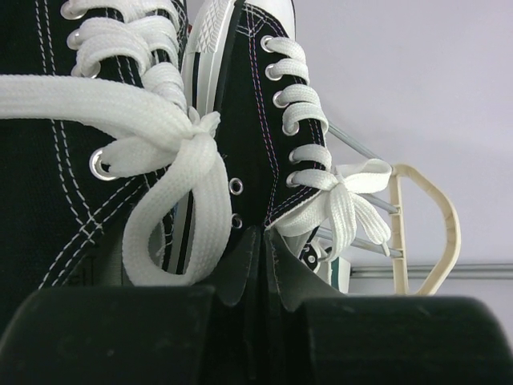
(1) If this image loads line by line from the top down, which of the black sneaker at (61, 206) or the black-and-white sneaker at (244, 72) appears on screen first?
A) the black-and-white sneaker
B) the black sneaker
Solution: A
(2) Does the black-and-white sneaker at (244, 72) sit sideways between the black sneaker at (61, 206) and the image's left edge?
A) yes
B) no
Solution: B
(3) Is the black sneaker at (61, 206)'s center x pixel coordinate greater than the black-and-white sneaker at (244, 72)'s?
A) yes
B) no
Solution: B
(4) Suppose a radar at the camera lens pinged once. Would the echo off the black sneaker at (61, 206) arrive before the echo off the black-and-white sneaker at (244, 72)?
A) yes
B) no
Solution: A
